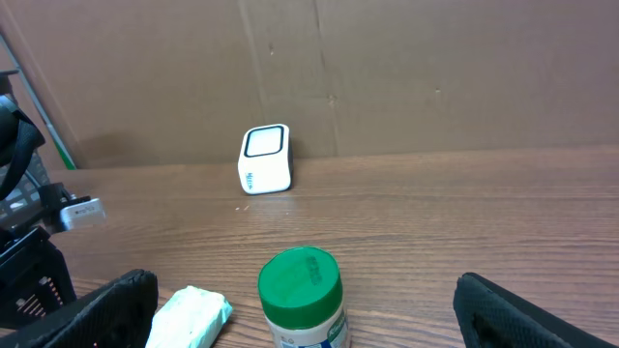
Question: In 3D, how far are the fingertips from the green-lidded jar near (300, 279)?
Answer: 154 mm.

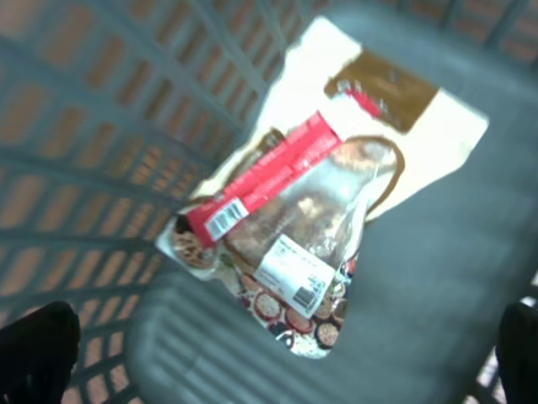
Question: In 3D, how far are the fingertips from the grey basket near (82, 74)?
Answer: 136 mm.

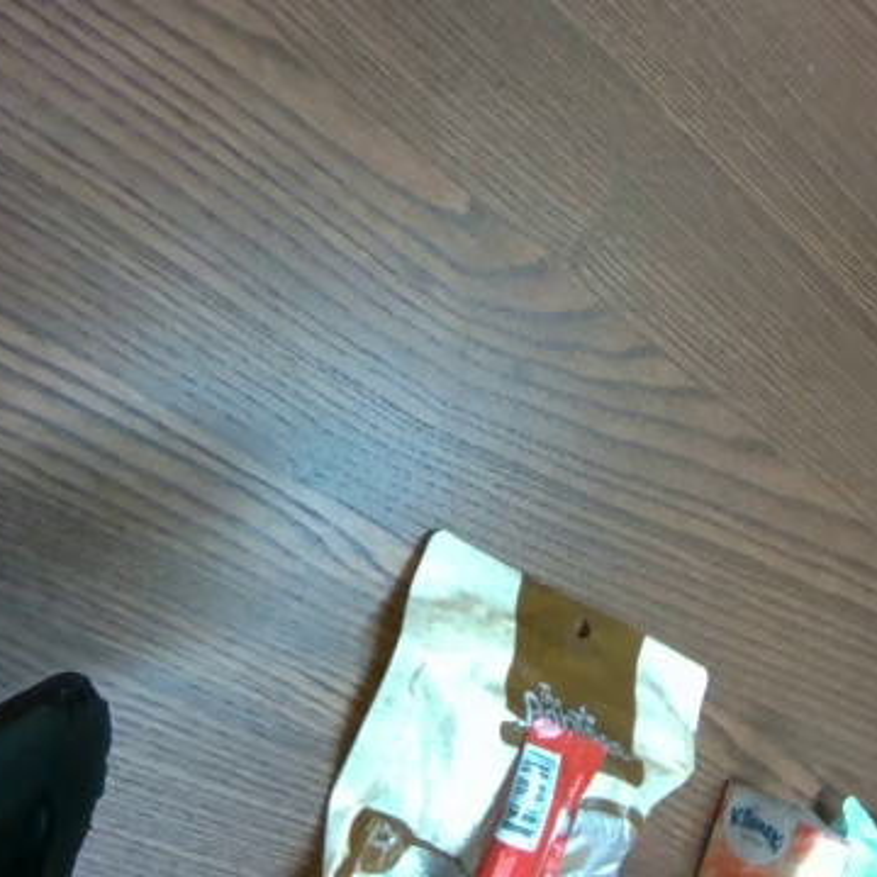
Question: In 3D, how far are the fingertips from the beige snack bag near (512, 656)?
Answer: 195 mm.

